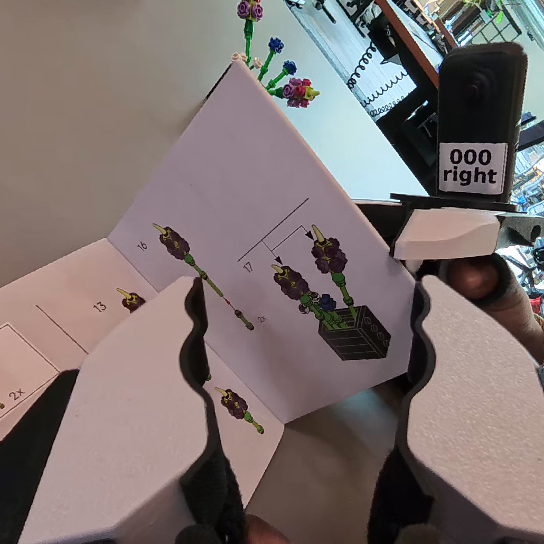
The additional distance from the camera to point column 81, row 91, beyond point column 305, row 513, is seven centimetres.
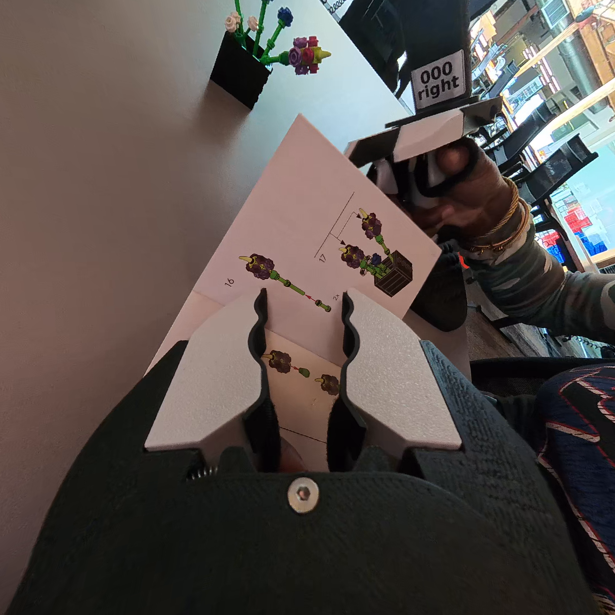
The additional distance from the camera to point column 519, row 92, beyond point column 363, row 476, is four hundred fourteen centimetres.
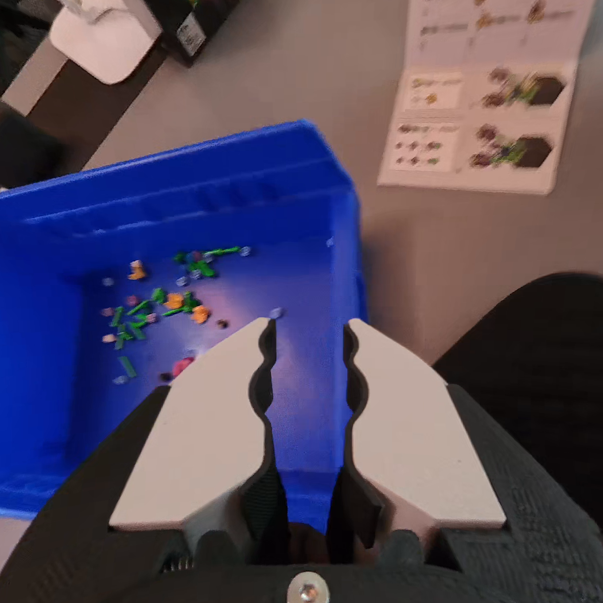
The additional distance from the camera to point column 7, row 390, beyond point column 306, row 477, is five centimetres.
